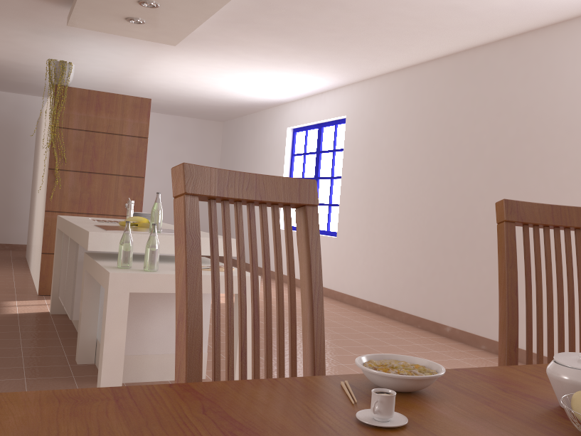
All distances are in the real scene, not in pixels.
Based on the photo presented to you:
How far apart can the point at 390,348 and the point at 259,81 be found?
4002 mm

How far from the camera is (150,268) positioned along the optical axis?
306cm

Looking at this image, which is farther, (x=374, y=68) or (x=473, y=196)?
(x=374, y=68)

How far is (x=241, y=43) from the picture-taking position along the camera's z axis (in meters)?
5.84

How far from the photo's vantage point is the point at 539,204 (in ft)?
5.06

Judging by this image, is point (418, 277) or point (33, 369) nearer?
point (33, 369)

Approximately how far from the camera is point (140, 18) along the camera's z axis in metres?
4.85

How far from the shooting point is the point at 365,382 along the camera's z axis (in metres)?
0.97

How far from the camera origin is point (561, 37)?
4444 millimetres

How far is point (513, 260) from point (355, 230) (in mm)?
5493

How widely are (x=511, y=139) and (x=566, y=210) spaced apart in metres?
3.49

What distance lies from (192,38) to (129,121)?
111 cm

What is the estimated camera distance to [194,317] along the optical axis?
42.0 inches

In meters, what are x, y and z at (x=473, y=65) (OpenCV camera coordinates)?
(1.57, -1.30, 5.31)

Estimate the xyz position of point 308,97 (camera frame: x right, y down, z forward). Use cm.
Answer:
(25, -159, 831)

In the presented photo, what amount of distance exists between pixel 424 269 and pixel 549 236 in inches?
168

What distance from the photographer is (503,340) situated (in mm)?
1465

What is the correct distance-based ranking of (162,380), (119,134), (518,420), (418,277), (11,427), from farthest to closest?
(119,134) > (418,277) > (162,380) > (518,420) > (11,427)

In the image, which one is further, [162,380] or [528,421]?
[162,380]

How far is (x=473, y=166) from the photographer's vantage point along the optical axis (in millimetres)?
5225

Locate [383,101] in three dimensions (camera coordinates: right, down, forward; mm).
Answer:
(984, -1232, 6599)

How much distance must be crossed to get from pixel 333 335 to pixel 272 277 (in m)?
3.93

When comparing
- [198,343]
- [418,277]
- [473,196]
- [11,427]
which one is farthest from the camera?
[418,277]
